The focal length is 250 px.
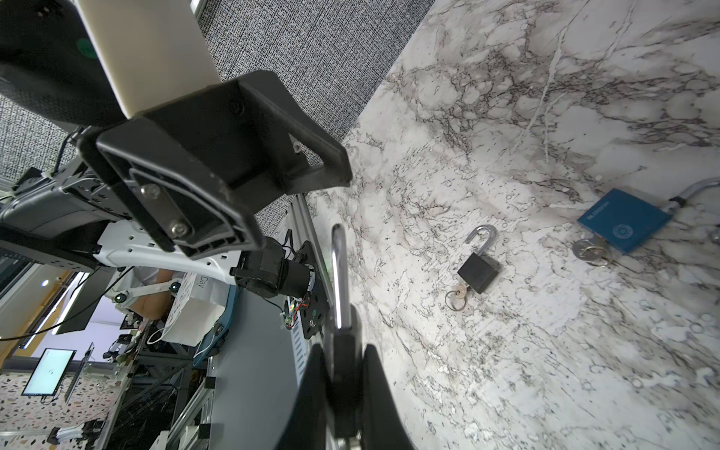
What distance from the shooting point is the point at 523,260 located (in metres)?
0.24

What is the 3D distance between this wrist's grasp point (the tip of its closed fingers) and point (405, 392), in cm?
23.8

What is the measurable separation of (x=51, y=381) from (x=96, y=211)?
3.47 m

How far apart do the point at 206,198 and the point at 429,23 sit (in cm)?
62.5

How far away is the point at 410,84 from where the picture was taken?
50.4 cm

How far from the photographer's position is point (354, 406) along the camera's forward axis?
7.4 centimetres

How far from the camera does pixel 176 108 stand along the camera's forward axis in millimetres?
116

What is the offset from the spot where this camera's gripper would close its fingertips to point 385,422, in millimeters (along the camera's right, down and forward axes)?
(10, -4, -34)

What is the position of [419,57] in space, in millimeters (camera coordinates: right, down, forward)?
(144, -307, 517)

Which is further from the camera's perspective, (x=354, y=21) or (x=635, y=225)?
(x=354, y=21)

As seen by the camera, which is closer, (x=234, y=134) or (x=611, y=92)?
(x=234, y=134)

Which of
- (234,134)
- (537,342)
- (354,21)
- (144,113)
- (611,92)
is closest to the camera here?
(144,113)

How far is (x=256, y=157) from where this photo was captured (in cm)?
15.5

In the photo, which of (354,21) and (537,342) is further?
(354,21)

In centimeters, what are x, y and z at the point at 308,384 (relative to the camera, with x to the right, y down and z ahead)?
(-1.2, 4.6, 7.3)

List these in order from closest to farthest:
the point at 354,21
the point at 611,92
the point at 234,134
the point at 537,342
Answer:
the point at 234,134 → the point at 537,342 → the point at 611,92 → the point at 354,21

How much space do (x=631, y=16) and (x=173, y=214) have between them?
427 millimetres

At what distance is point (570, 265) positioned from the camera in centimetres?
21.3

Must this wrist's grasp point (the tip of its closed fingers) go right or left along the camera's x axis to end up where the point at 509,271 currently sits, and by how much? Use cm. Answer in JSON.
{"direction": "right", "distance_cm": 15.9}

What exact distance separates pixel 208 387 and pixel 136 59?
822mm

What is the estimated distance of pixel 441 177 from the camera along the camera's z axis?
35.6 centimetres

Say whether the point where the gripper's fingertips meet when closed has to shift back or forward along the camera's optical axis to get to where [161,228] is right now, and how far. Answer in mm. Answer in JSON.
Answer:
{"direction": "forward", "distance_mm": 40}

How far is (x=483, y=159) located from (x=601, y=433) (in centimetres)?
25.0

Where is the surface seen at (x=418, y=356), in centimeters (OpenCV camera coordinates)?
(7.8, 14.9, 28.5)

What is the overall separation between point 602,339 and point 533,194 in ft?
0.42

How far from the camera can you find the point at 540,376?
0.20 m

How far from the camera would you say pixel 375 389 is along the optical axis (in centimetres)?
7.0
